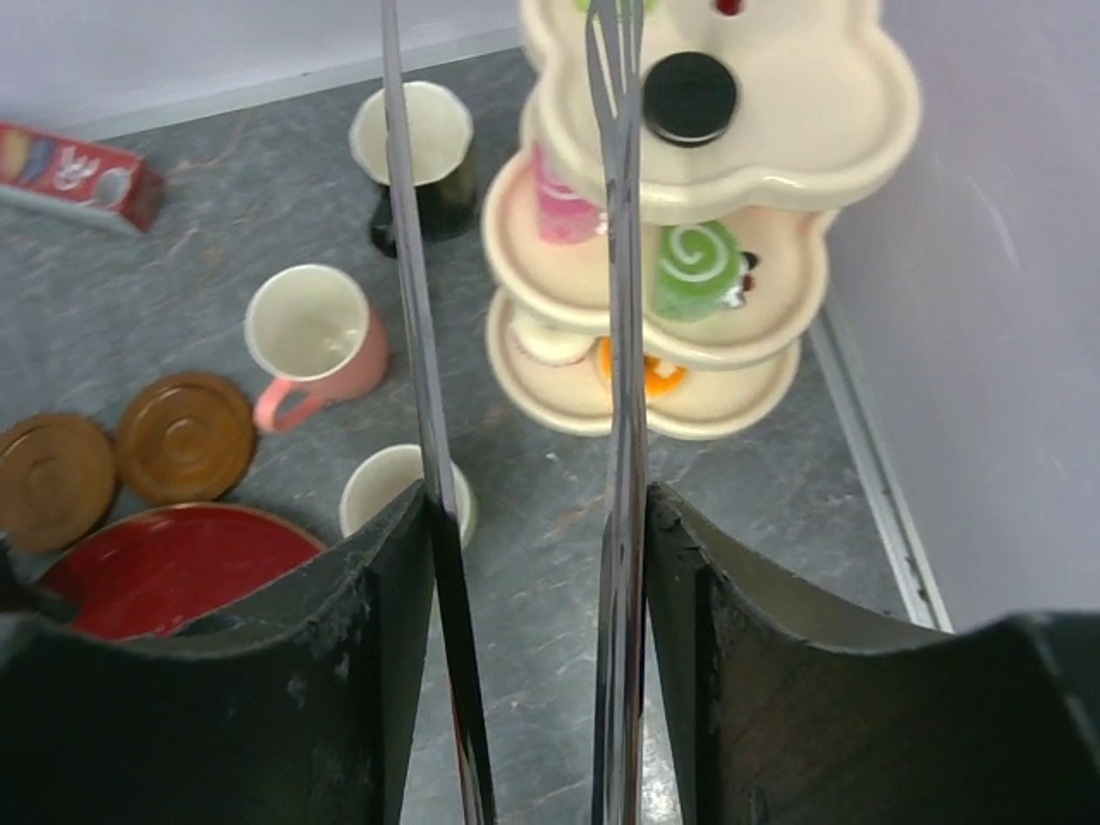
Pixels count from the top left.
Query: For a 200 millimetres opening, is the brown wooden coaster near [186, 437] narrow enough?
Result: yes
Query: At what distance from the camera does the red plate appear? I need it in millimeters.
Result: 511 millimetres
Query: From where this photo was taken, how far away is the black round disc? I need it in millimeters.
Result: 309 millimetres
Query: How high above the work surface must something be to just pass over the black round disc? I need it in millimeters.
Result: 261 millimetres
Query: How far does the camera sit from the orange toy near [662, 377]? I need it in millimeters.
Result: 511 millimetres
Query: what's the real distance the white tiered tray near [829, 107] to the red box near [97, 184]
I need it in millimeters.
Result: 554 millimetres
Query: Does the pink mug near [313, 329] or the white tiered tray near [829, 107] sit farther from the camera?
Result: the pink mug
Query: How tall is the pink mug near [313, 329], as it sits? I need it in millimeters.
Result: 103 millimetres
